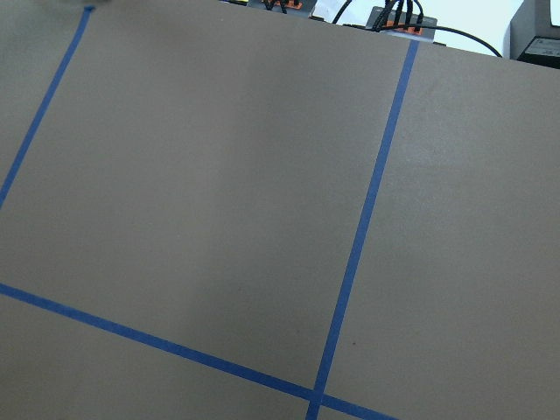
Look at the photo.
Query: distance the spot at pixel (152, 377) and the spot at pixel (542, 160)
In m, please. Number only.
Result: 0.454
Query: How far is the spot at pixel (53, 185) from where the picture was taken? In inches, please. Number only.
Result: 18.0
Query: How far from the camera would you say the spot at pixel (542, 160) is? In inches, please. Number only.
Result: 16.6
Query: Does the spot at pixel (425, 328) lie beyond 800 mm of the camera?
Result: no
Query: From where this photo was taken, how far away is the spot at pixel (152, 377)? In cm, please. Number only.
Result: 39.6
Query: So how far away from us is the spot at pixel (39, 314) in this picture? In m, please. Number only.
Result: 0.421
